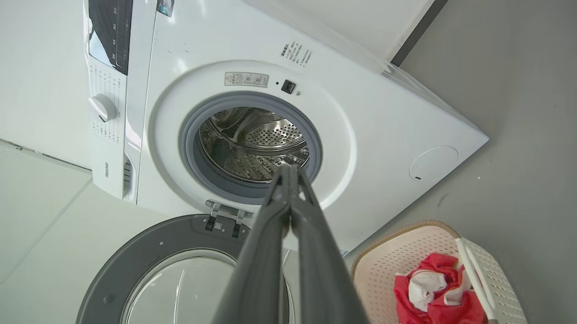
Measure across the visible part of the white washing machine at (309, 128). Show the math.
Real span ≈ 84.6 cm
Edge pixels: (90, 88), (466, 158)
Apparent span = √((466 − 90)² + (158 − 88)²) = 382 px
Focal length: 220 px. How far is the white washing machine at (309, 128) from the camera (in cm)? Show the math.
Depth = focal length × real span ÷ apparent span = 220 × 84.6 ÷ 382 = 48.7 cm
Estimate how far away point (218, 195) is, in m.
0.634
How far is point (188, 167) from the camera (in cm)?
57.2
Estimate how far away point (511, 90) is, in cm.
49.7
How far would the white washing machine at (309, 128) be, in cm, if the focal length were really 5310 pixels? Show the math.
Depth = focal length × real span ÷ apparent span = 5310 × 84.6 ÷ 382 = 1176.0 cm
